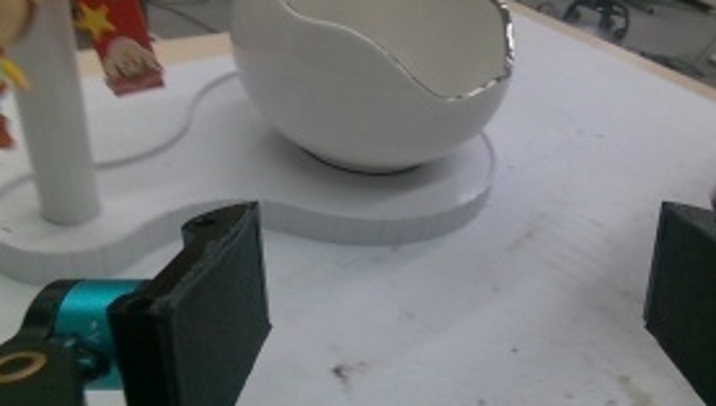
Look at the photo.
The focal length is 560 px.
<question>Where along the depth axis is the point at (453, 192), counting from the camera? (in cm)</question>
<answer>28.2</answer>
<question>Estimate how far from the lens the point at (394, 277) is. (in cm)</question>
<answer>24.3</answer>
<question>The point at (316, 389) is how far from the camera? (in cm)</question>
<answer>19.1</answer>
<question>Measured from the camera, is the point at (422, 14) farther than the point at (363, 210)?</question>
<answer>yep</answer>
